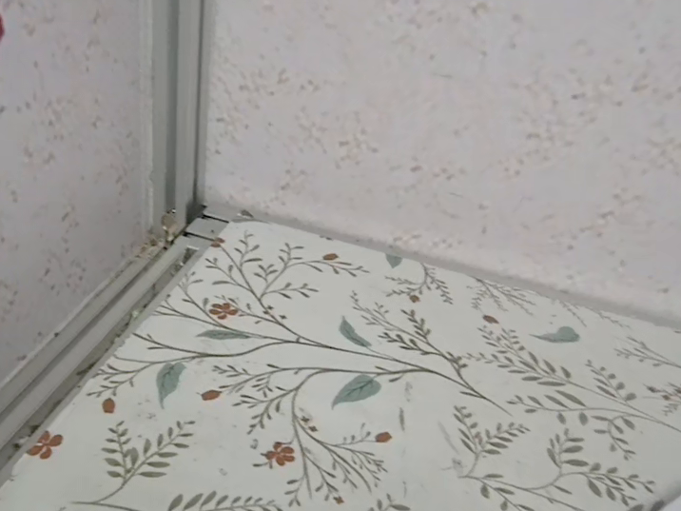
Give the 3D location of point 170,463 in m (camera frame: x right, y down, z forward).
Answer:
(-0.075, 0.085, 0.262)

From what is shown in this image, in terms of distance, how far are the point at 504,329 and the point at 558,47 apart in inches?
6.15

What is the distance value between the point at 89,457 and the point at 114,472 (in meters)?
0.014

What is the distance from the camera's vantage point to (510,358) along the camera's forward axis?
0.370m

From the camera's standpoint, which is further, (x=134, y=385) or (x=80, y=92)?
(x=80, y=92)

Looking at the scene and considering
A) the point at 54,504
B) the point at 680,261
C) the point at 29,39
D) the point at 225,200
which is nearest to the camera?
the point at 54,504

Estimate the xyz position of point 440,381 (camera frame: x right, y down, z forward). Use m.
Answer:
(0.049, 0.063, 0.343)

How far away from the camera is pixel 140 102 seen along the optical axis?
455 mm

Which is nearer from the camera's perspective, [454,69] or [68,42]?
[68,42]

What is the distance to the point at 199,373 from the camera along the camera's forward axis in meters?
0.315

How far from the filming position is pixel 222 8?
461 mm

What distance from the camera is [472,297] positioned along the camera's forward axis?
416mm

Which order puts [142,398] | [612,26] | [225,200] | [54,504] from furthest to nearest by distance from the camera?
[225,200], [612,26], [142,398], [54,504]

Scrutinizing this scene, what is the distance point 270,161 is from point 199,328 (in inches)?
7.17

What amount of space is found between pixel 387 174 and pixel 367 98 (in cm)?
5.0

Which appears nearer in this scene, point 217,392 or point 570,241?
point 217,392

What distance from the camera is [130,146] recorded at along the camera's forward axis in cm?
45.5

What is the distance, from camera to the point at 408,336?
372 millimetres

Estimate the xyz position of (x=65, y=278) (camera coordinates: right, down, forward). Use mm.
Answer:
(-180, 13, 392)

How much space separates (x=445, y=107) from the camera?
0.453 m

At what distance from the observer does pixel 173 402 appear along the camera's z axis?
0.294 m

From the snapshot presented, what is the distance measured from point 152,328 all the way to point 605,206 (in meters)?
0.295

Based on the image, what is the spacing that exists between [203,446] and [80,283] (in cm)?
19.1
